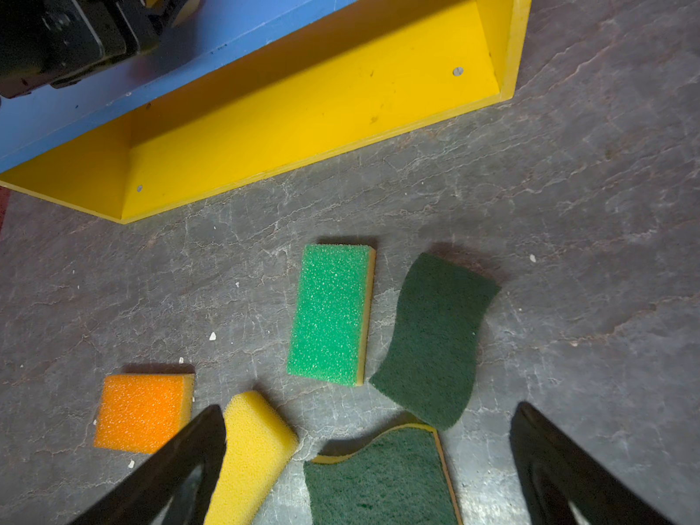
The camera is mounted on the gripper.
If the gripper visits the yellow sponge at (262, 442) and then comes home, is the outward part of the trip rightward as seen from the wrist camera? Answer in JSON. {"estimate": "no"}
A curtain drawn across the picture starting from the right side would cover which first, the yellow sponge at (262, 442) or the dark green wavy-edged sponge at (384, 485)? Answer in JSON. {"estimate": "the dark green wavy-edged sponge"}
